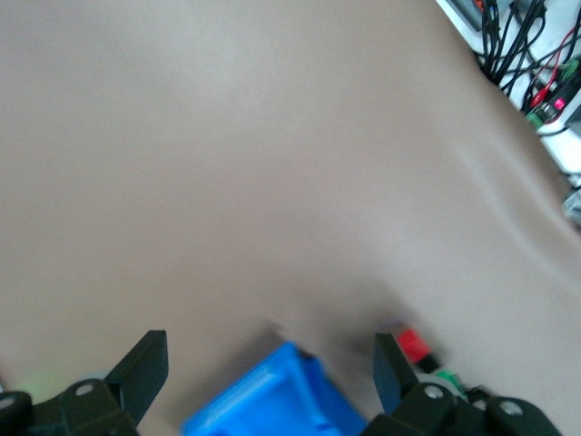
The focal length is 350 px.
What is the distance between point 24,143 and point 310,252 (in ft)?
1.57

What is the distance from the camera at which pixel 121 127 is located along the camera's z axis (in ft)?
1.77

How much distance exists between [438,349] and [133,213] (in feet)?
1.86

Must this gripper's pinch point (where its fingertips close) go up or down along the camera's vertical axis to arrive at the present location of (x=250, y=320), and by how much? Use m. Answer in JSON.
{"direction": "down", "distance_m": 0.106}

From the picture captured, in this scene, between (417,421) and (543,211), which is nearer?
(417,421)

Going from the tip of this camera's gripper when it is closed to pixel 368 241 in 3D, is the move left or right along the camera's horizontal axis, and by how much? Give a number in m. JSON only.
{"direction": "right", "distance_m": 0.133}

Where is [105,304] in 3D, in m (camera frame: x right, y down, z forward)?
(-0.320, 0.142, 0.597)

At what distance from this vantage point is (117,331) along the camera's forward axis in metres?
0.61

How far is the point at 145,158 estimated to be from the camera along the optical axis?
54.9cm

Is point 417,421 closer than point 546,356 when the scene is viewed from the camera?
Yes

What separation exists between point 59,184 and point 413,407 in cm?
62.2

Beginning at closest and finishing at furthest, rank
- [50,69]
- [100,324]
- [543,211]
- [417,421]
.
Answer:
[417,421] → [50,69] → [543,211] → [100,324]

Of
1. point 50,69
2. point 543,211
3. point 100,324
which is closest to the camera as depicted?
point 50,69

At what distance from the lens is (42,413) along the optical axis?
0.333 ft

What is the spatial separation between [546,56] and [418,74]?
0.559 ft

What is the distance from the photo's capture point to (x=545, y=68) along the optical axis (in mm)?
488

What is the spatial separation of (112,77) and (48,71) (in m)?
0.10

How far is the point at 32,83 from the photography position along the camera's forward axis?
525 mm

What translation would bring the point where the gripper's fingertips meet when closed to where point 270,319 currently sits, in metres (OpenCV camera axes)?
(-0.028, 0.105, 0.439)

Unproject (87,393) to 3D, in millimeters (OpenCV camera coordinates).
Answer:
(-60, 51, 103)

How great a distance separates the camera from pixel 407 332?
23.65 inches

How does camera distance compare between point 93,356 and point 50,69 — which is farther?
point 93,356

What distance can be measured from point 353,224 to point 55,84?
0.50m

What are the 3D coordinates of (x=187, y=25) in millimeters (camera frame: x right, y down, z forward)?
(-154, -286, 509)

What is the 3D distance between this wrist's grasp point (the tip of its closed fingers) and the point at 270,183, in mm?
413

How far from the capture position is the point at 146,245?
577 mm

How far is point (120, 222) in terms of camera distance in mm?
569
